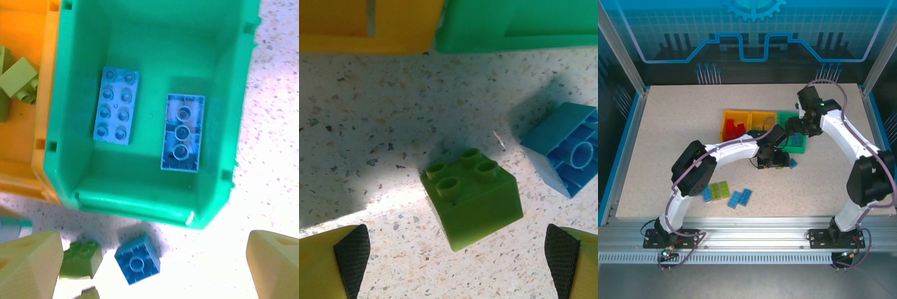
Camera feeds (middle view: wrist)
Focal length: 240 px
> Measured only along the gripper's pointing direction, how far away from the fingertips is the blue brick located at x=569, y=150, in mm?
Approximately 30 mm.
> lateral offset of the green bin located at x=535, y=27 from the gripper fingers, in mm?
It comes to 22 mm to the right.
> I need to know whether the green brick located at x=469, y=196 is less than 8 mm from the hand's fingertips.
No
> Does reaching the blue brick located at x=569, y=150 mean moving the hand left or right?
Pretty sure it's right.
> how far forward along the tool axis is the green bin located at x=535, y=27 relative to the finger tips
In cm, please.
0.9 cm in the pointing direction.
